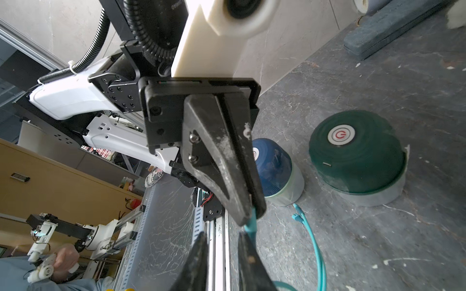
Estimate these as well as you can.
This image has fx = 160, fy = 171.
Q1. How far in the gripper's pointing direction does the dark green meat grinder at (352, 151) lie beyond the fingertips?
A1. About 8.9 centimetres.

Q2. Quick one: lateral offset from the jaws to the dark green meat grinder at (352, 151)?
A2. 13.4 centimetres to the right.

